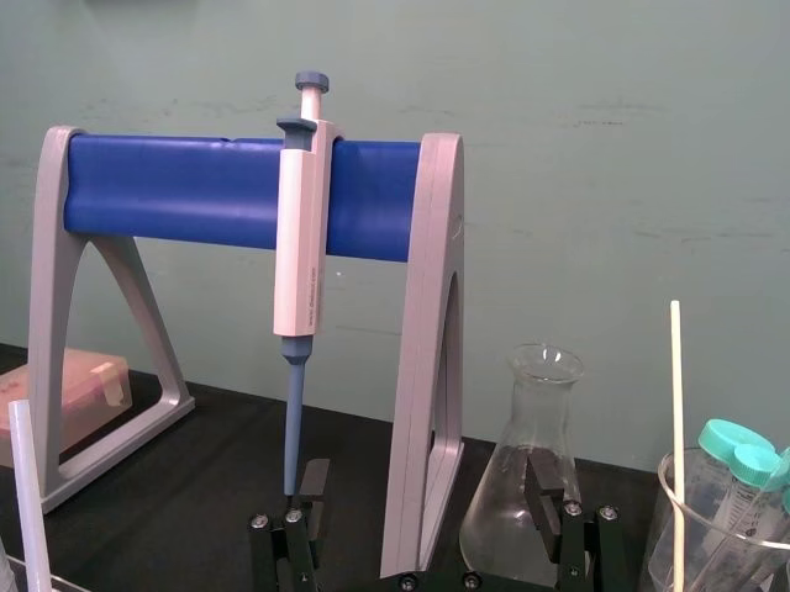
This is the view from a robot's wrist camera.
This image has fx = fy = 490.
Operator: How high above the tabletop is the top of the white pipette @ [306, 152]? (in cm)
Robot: 30 centimetres.
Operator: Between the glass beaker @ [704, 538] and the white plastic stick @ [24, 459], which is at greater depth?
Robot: The glass beaker.
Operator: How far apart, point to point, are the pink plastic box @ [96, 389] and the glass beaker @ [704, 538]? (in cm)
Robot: 49 centimetres.
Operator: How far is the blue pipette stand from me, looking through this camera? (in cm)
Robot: 28 centimetres.
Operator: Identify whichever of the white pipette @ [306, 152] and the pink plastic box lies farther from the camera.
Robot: The pink plastic box.
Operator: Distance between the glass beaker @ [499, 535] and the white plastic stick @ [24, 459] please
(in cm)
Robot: 24 centimetres.
